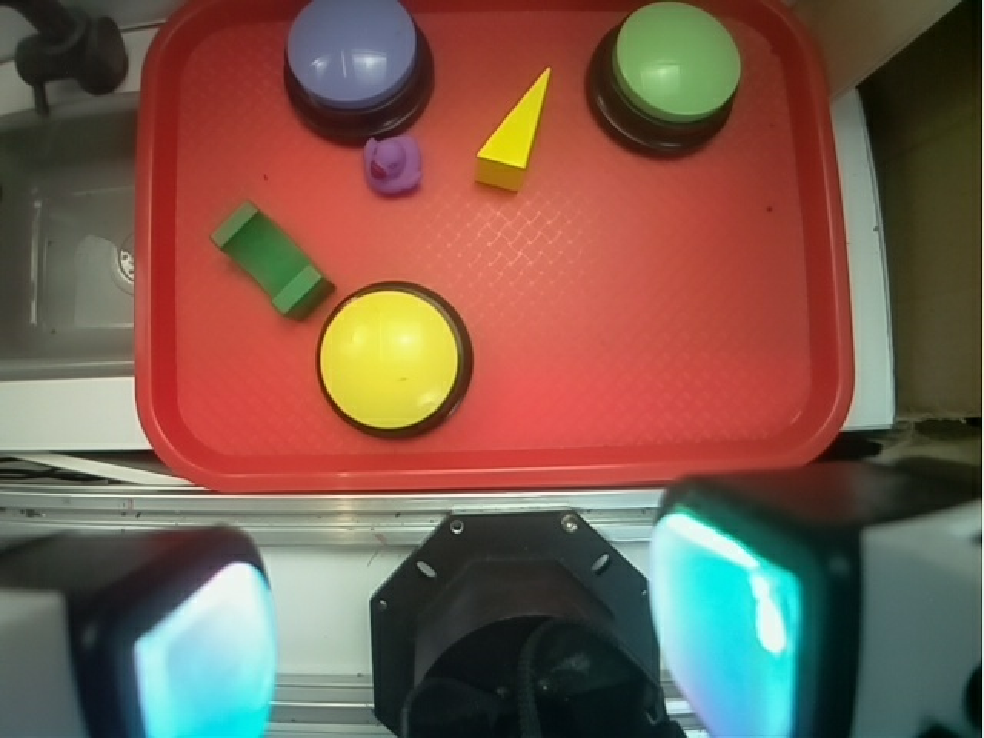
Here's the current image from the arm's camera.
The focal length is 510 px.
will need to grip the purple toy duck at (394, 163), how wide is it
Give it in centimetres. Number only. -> 3.1
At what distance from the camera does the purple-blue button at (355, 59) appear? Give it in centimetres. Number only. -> 25.7
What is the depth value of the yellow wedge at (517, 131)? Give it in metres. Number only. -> 0.258
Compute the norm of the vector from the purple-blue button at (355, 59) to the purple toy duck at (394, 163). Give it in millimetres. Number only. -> 57
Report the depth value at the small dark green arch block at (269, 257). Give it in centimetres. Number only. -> 27.6
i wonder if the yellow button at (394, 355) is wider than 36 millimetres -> Yes
